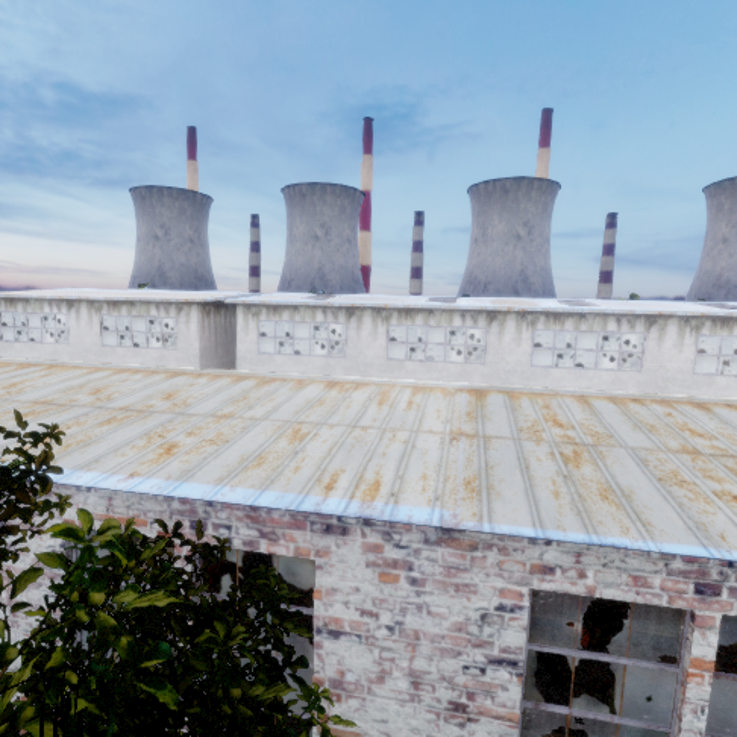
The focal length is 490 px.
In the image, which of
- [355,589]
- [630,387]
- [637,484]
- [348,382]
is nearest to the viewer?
[355,589]

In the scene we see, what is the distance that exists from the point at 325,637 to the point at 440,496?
235 centimetres

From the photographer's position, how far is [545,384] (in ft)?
87.4

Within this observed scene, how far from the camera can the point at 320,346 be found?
45.8 meters

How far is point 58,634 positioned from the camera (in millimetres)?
1829

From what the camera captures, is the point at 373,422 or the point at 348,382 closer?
the point at 373,422

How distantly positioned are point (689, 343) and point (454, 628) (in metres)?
25.1

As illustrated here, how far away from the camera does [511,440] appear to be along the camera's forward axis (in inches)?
317

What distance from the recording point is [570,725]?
7.34 m

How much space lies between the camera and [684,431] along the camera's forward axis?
8542 mm

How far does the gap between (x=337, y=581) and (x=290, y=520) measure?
0.96 metres

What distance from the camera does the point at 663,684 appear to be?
382 inches

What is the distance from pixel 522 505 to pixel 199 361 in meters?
28.0

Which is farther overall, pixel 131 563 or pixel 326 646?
pixel 326 646

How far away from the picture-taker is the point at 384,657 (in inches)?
235

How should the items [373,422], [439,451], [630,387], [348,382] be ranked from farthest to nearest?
[630,387] > [348,382] > [373,422] > [439,451]

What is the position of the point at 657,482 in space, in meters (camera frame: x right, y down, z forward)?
(3.90, 1.56, 6.53)

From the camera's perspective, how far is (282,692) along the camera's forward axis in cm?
219

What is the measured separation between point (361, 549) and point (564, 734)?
20.0 feet

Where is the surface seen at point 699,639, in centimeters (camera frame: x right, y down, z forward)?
(362, 297, 522)

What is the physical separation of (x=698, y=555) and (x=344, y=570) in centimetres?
386

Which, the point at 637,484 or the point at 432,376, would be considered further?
the point at 432,376

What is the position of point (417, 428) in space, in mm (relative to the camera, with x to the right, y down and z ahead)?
(869, 1080, 8582)
